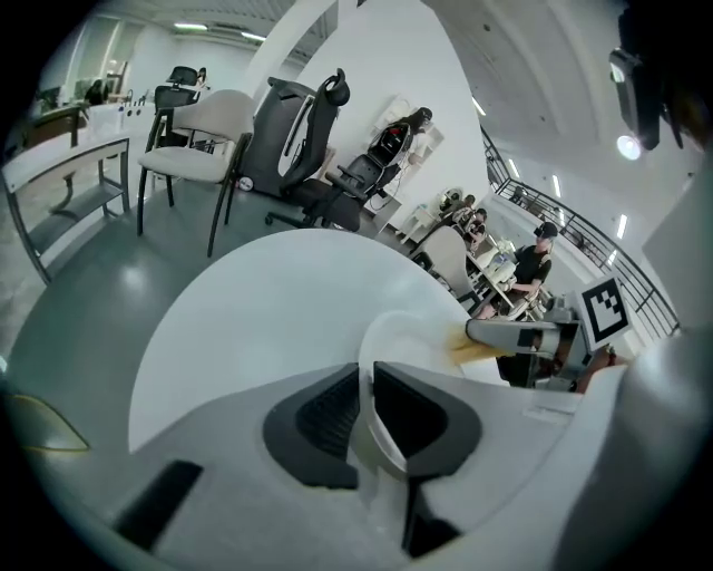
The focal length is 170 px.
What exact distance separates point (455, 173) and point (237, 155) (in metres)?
3.041

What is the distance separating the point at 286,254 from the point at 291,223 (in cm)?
122.2

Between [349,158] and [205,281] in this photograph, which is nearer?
[205,281]

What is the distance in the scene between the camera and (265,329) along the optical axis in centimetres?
10.6

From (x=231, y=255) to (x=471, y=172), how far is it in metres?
3.581

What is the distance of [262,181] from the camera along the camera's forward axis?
1266 millimetres

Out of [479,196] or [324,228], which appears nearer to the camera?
[324,228]

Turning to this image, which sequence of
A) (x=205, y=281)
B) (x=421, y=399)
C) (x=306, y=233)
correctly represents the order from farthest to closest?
(x=306, y=233)
(x=205, y=281)
(x=421, y=399)

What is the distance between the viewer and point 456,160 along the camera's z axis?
217.5 centimetres

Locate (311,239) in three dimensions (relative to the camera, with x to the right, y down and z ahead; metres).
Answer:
(-0.061, -0.051, 0.194)

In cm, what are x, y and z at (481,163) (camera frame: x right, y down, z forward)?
(212.4, -211.2, 226.5)

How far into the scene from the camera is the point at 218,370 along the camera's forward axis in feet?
0.236

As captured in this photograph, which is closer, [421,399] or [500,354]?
[421,399]

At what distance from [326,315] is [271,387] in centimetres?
8.0

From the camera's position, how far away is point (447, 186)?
2.490 m

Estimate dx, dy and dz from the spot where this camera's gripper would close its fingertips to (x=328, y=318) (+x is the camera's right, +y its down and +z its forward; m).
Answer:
(-0.038, -0.022, 0.034)

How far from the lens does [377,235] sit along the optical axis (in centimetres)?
239.9

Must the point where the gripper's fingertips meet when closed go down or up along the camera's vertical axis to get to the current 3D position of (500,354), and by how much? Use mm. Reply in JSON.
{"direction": "down", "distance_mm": 32}

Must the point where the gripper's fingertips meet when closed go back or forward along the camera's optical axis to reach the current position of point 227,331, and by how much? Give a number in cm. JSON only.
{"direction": "back", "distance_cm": 2.1}

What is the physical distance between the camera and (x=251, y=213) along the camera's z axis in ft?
3.677

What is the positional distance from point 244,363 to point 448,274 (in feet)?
3.632

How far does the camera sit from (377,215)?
2.685 metres

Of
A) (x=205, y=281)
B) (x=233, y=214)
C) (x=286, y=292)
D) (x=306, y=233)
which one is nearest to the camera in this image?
(x=205, y=281)

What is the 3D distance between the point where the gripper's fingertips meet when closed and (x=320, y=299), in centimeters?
7.0

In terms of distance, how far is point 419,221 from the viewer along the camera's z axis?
2.662 meters

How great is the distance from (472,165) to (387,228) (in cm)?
191.8

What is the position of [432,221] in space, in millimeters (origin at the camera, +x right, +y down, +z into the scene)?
(1181, -1017, 2629)
